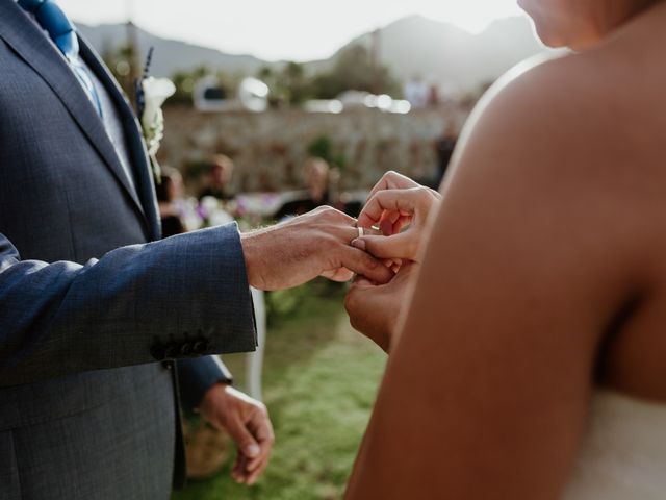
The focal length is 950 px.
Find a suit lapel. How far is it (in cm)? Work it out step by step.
Location: (129, 135)
Endpoints: (79, 35), (160, 235)
Apparent span = sqrt((160 - 79)**2 + (235 - 35)**2) = 216 px
Real span ~ 24.0 cm
Distance = focal length * real span / apparent span = 950 * 24.0 / 216 = 105.6 cm
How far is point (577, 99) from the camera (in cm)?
62.7
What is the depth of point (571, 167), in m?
0.622
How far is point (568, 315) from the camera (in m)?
0.620
